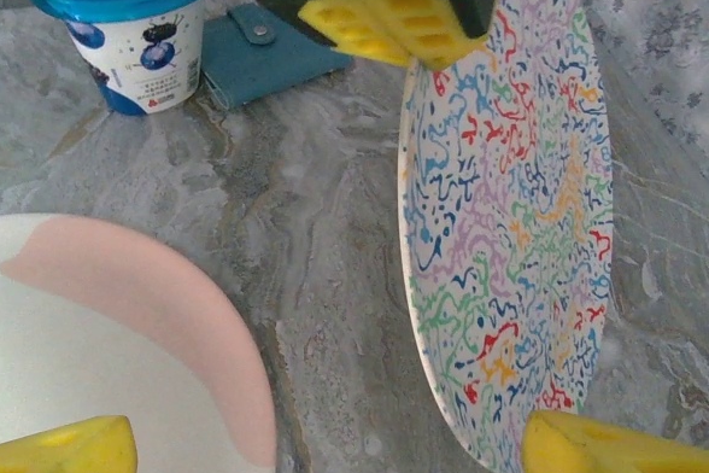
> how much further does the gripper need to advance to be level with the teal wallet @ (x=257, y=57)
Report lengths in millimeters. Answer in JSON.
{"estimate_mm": 291}
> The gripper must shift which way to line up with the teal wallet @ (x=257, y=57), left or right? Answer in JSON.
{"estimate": "left"}
